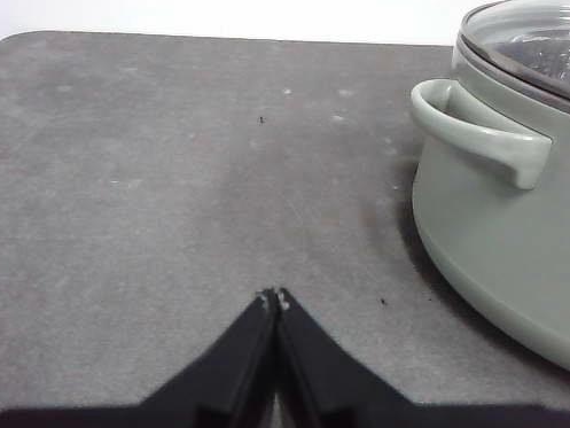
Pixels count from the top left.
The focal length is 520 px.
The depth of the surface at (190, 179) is 415 millimetres.
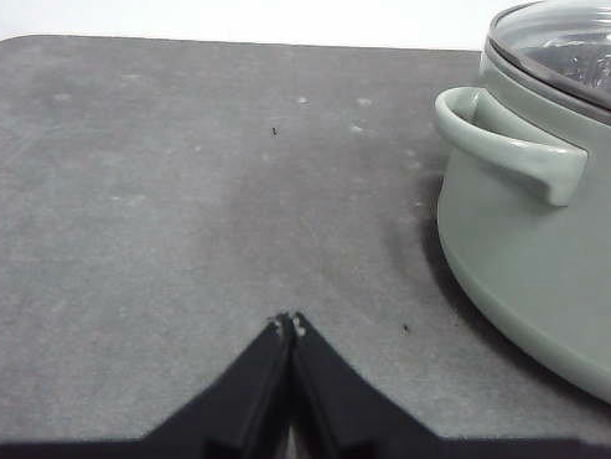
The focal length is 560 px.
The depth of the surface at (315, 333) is 118 millimetres.
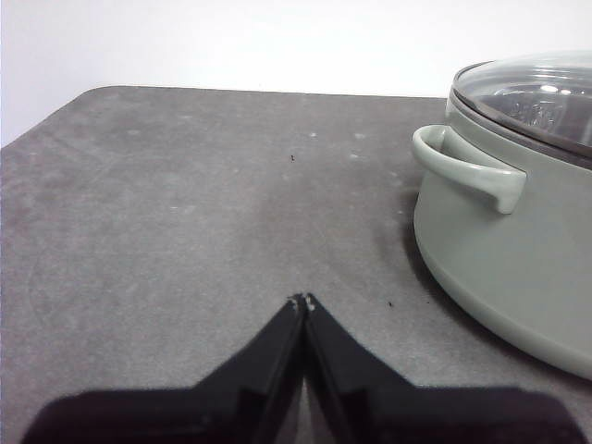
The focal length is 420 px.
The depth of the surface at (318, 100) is 731 millimetres.
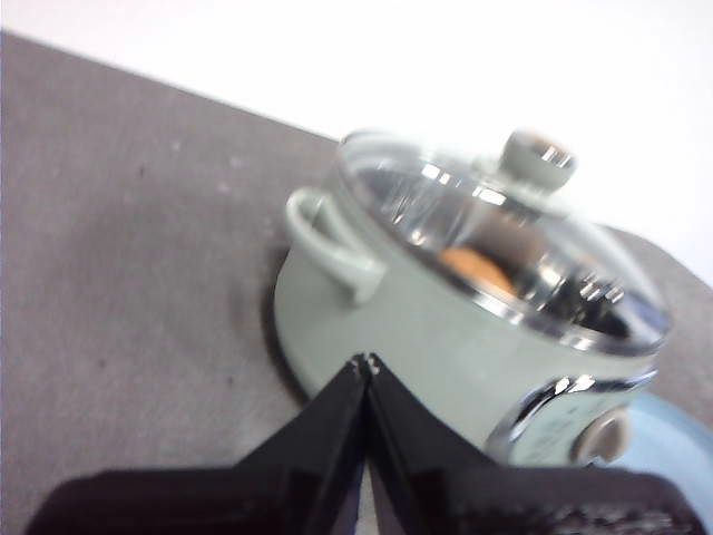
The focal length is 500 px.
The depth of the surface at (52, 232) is 367 millimetres.
